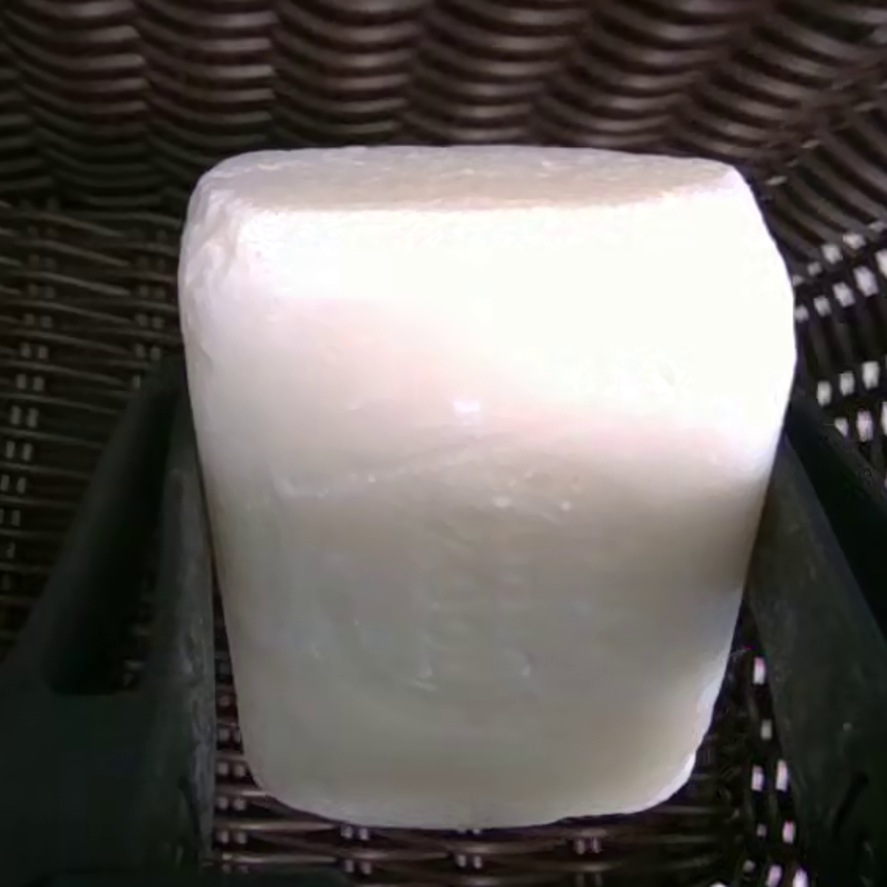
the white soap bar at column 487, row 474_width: 6.2 centimeters
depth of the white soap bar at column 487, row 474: 10.9 centimeters
